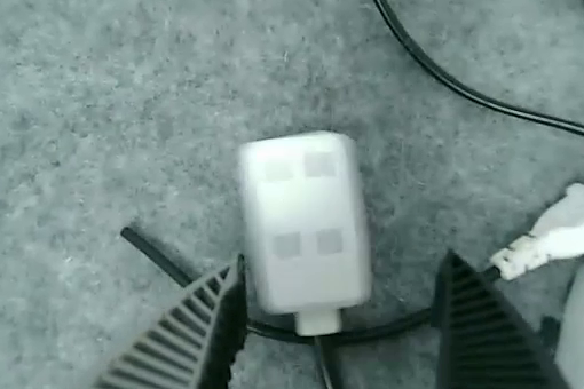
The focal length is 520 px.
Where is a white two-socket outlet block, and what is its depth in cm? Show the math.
Position in the image: (308, 249)
Endpoints: (293, 136), (320, 335)
Size in pixels = sqrt((320 - 293)^2 + (335 - 136)^2) = 201 px
Physical size: about 5.9 cm
Depth = focal length * physical size / size in pixels = 520 * 5.9 / 201 = 15.3 cm
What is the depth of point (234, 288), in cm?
11.3
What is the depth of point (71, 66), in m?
0.174
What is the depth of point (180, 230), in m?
0.164
